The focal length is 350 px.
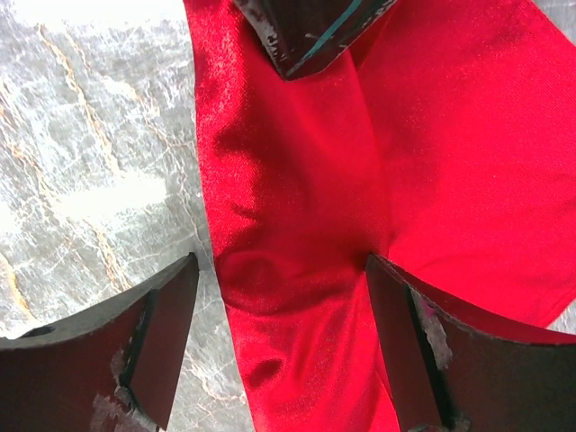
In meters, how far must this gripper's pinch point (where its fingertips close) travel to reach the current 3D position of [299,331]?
0.031

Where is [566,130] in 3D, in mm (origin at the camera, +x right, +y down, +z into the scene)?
(116, -36, 145)

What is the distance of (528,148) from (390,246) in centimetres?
7.1

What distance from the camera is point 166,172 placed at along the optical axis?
138 mm

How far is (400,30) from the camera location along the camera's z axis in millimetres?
125

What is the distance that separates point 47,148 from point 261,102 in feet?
0.274

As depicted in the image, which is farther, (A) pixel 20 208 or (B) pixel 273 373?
(B) pixel 273 373

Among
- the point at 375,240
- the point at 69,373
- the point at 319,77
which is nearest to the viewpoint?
the point at 69,373

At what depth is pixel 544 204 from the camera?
0.155m

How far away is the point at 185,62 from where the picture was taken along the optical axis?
0.409ft

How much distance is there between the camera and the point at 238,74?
0.113m

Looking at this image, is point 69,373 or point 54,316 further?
point 54,316

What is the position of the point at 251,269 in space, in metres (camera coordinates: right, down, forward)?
(-0.014, 0.021, 0.143)

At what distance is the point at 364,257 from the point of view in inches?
5.97

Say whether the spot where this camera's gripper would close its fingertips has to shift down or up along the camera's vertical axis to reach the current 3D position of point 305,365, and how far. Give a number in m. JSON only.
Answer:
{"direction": "down", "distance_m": 0.048}

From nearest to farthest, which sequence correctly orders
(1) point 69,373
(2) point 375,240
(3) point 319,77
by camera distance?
(1) point 69,373, (3) point 319,77, (2) point 375,240

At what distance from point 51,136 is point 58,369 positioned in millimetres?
102

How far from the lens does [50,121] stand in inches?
5.01

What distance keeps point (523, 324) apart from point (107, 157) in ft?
0.467

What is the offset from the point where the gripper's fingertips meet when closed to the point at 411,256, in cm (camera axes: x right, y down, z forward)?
(5.8, -0.3, 0.7)

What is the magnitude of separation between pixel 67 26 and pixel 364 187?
119 mm

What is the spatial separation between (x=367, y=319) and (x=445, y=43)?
0.390 ft

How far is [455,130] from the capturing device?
142 millimetres

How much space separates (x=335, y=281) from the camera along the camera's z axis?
0.152m

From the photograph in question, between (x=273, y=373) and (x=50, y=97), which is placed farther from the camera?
(x=273, y=373)

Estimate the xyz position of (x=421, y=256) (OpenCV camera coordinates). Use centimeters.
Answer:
(6.0, 1.8, 15.7)

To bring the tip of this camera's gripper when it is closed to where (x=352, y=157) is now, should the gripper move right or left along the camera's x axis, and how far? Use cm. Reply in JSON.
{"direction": "right", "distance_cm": 2.7}
